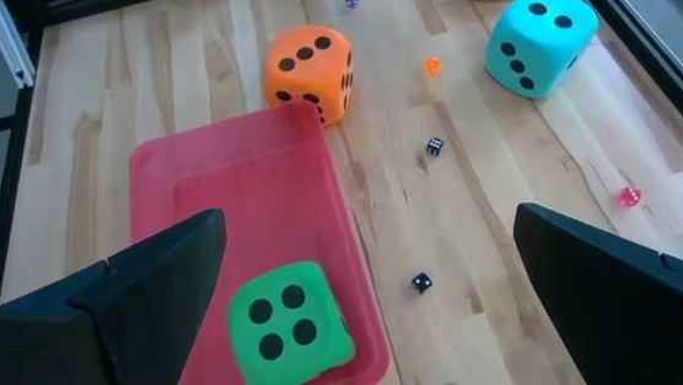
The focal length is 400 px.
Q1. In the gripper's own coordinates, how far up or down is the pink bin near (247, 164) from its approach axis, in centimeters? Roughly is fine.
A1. The gripper should go 10 centimeters down.

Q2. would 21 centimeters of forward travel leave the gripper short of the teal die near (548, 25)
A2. Yes.

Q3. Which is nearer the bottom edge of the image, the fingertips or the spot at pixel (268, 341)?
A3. The spot at pixel (268, 341) is closer to the bottom edge than the fingertips.

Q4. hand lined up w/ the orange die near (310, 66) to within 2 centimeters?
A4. No.

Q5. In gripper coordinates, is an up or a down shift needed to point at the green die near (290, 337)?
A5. Go down.

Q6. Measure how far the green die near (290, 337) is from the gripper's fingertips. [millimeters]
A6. Roughly 206 millimeters.

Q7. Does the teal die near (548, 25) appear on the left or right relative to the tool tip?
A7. right

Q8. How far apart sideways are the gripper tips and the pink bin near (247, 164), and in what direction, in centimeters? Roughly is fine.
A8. About 11 centimeters left.

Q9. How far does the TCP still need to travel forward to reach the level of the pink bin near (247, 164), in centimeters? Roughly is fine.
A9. About 32 centimeters along the axis.

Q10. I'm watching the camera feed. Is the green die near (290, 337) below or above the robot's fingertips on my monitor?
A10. In the image, the green die near (290, 337) is below the robot's fingertips.

